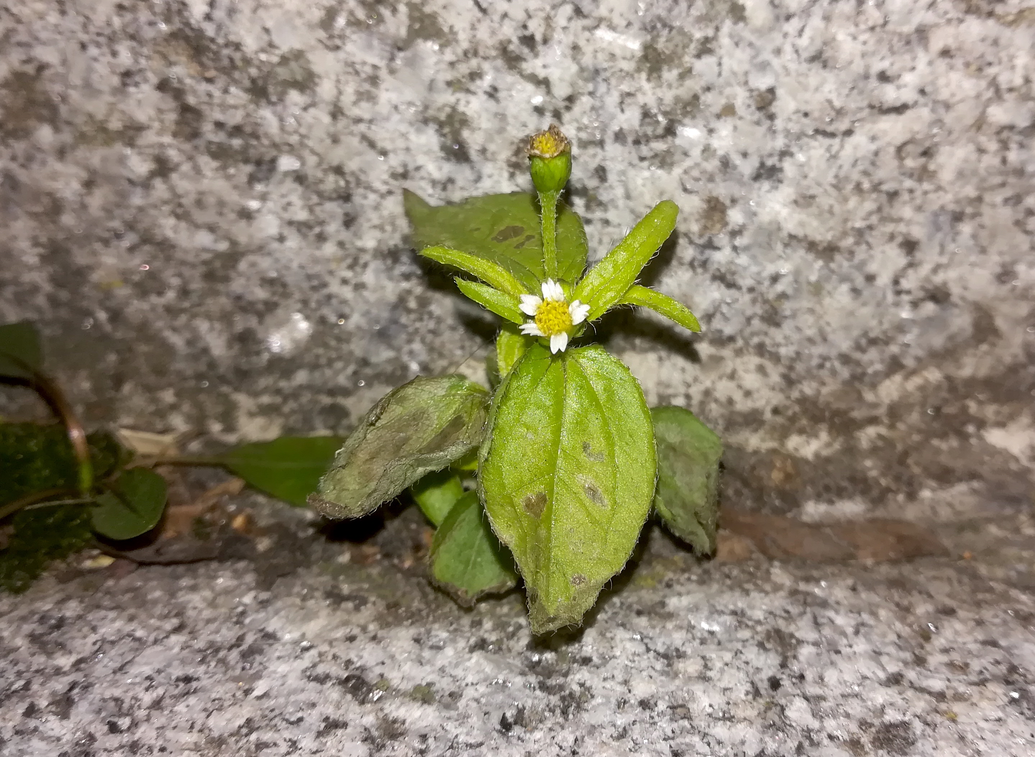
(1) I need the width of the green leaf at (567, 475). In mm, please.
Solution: 15 mm.
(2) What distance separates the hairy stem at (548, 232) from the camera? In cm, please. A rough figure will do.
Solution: 9 cm.
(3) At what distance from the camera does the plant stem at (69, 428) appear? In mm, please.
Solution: 103 mm.
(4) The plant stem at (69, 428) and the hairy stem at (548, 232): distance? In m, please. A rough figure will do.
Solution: 0.06 m.
